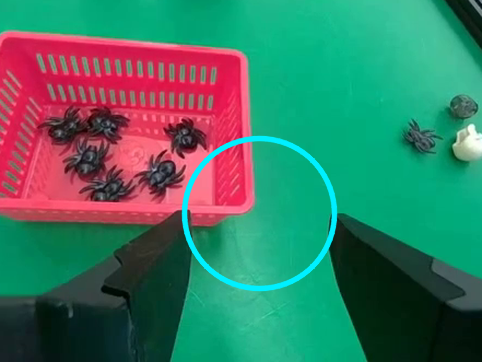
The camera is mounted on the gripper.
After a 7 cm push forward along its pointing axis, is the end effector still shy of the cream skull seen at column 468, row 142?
Yes.
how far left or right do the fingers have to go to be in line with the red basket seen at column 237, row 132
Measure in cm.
0.7 cm left.
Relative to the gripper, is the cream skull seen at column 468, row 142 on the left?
No.
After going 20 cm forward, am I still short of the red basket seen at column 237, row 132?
No.
